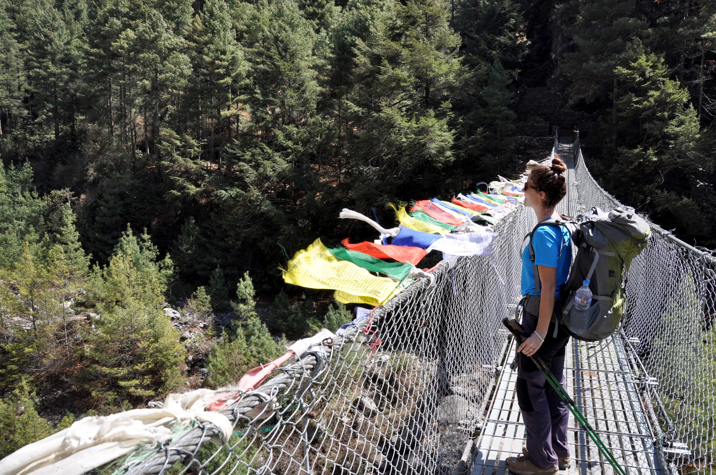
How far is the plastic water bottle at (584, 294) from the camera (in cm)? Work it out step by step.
Edges: (585, 279), (581, 309)
True size ≈ 12.6 cm
Size in pixels = sqrt((585 - 581)^2 + (309 - 279)^2) = 30 px
Focal length ≈ 450 px
Distance from the camera = focal length * true size / size in pixels = 450 * 12.6 / 30 = 189.0 cm
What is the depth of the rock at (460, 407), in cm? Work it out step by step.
Edges: (438, 409), (478, 409)
True size ≈ 23.7 cm
Size in pixels = 478 - 438 = 40 px
Distance from the camera = focal length * true size / size in pixels = 450 * 23.7 / 40 = 266.6 cm
